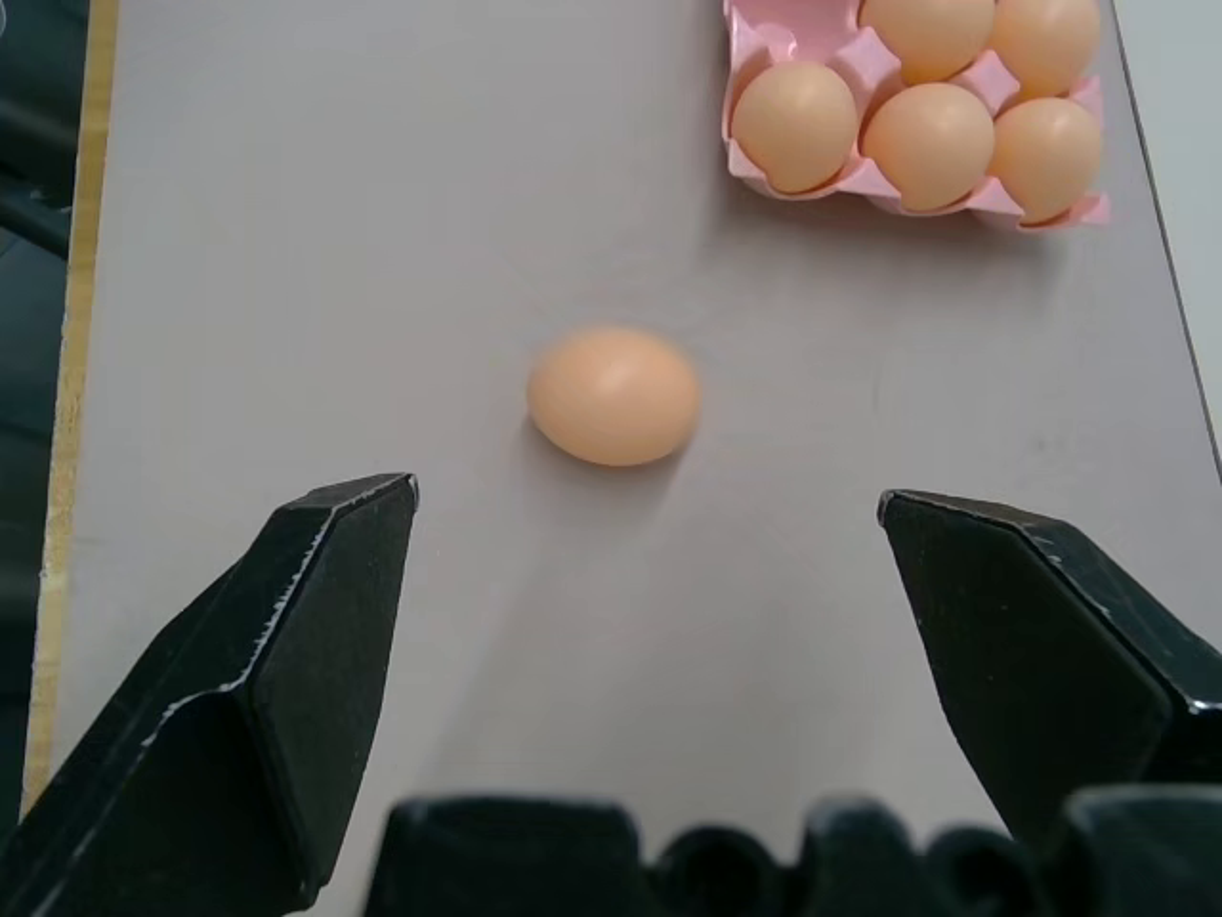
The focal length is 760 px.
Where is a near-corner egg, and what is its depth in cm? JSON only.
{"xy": [927, 138], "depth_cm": 22.9}
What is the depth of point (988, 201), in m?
0.243
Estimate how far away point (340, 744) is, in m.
0.073
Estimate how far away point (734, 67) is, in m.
0.236
